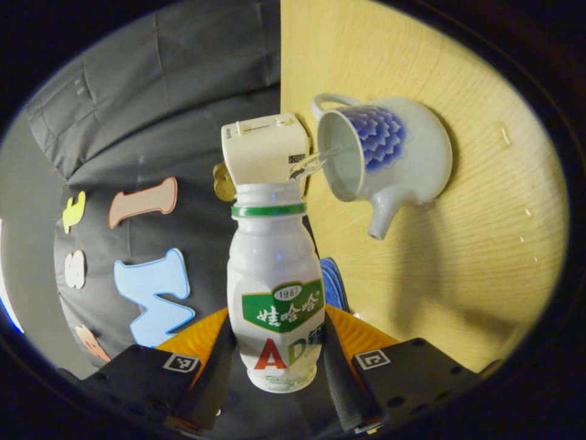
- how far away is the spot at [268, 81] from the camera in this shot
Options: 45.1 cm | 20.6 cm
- 45.1 cm
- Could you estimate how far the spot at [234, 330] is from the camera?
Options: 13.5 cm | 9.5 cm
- 9.5 cm
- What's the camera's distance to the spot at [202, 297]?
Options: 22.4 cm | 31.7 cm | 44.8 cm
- 44.8 cm
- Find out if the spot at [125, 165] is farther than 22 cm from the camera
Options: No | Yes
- Yes
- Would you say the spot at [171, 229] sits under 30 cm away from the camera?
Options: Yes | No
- No
